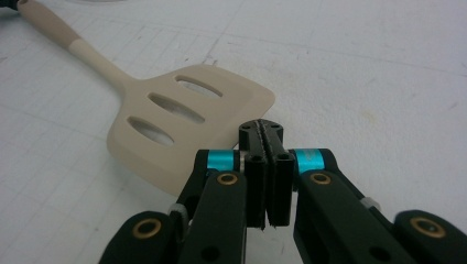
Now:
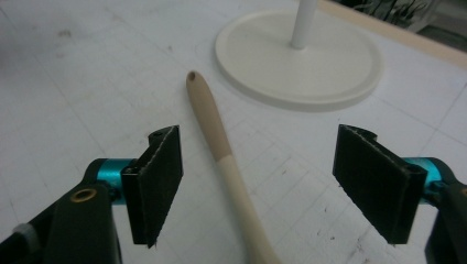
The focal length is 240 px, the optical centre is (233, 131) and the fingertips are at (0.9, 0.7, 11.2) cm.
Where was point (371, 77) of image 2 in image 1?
out of view
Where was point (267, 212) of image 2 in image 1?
[129, 66]
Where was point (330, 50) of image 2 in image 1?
out of view
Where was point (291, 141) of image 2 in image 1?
[143, 16]
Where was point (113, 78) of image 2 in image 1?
out of view
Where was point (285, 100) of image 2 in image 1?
out of view
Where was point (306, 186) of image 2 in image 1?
[161, 38]
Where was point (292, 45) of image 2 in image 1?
out of view
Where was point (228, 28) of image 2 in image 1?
out of view
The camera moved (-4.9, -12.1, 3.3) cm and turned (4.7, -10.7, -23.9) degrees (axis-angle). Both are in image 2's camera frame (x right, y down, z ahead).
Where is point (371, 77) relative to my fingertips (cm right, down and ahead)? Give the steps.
Same point in image 1: out of view, so can't triangulate
Estimated depth ≈ 26.7 cm
Right of the camera ≈ 15.5 cm
Down from the camera ≈ -6.1 cm
Offset = (right, down, depth) - fingertips = (15.5, -6.1, 26.7) - (0.9, 0.7, 11.2) = (14.6, -6.8, 15.5) cm
If I closed now, would that point be between the fingertips? no
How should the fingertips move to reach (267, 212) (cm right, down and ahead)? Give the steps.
Same point in image 1: (129, 66)
Lens distortion: small
Corrected for the turn = (129, 66) rotated by (-4.7, 10.7, 23.9) degrees = (207, 64)
Parallax in y = 64 - 212 = -148 px
Pixels from centre = 64 - 131 = -67 px
Depth = (focal length × move down - pixels from centre × move ahead) / parallax = (240 × (-12.1) - (-67) × 3.3) / (-148) = (-2904 - (-221.1)) / (-148) = -2682.9 / (-148) = 18.1 cm
Right of the camera = (x - centre x) × depth / focal length = (267 - 233) × 18.1 / 240 = 2.6 cm
Down from the camera = (y - centre y) × depth / focal length = (212 - 131) × 18.1 / 240 = 6.1 cm
Offset = (right, down, depth) - fingertips = (2.6, 6.1, 18.1) - (0.9, 0.7, 11.2) = (1.7, 5.4, 6.9) cm
If I closed now, would that point be between the fingertips? no
